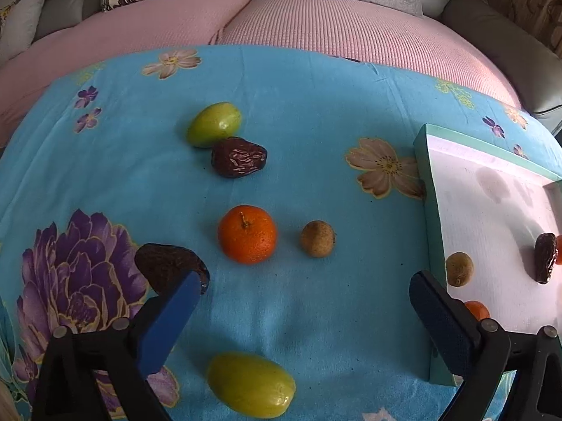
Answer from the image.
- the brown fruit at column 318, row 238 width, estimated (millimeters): 25
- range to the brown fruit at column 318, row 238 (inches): 6.3
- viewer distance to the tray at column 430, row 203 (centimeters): 18.7
